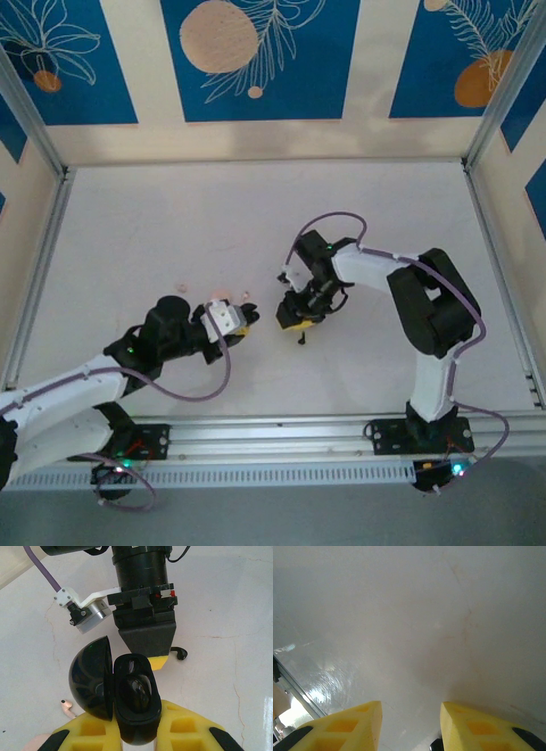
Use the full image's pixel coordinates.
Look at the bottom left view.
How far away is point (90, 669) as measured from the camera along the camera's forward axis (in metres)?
0.072

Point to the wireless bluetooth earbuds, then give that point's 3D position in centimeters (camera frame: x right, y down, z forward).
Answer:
[179,652], at (6.1, 0.7, 24.1)

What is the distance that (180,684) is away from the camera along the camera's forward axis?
0.222m

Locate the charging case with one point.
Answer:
[134, 695]

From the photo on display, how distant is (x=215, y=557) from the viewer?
15.37 inches

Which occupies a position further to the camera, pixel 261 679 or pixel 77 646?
pixel 77 646

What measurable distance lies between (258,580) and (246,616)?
0.343 feet

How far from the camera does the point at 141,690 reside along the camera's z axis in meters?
0.074

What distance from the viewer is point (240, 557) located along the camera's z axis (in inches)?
14.68

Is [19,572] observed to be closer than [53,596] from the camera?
No

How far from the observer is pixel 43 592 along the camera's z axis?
0.427 metres

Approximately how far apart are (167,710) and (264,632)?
0.249m

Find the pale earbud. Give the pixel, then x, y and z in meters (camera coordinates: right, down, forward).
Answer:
(66, 706), at (-0.092, 0.076, 0.218)

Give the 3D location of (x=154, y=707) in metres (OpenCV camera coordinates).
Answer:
(0.008, 0.026, 0.074)

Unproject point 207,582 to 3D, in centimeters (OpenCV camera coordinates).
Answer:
(14.5, -13.5, 34.0)

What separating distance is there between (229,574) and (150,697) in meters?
0.369

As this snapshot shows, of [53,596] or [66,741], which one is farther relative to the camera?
[53,596]

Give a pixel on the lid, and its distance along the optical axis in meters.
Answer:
[90, 677], 0.070 meters

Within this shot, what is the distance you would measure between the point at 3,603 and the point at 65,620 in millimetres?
225

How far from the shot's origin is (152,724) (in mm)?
70

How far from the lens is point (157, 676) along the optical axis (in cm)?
23.4
